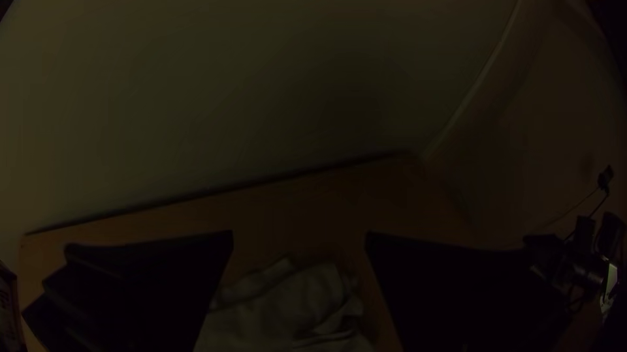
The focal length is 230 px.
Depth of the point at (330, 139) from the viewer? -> I'd estimate 52.2 centimetres.
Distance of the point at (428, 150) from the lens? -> I'd say 89.1 centimetres.
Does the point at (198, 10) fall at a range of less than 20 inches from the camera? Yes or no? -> Yes.
